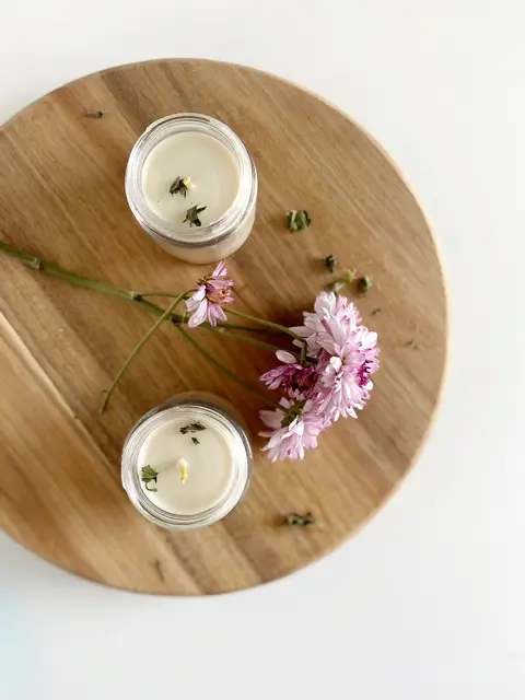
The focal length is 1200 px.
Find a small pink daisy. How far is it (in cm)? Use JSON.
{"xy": [210, 298], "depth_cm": 63.4}
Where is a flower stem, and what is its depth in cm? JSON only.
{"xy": [139, 349], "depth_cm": 71.3}
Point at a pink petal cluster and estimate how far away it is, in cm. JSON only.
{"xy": [319, 377], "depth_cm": 64.3}
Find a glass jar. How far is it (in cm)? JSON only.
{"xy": [218, 229], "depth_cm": 65.3}
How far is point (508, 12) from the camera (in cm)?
81.2
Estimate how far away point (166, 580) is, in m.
0.726
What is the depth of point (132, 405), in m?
0.723
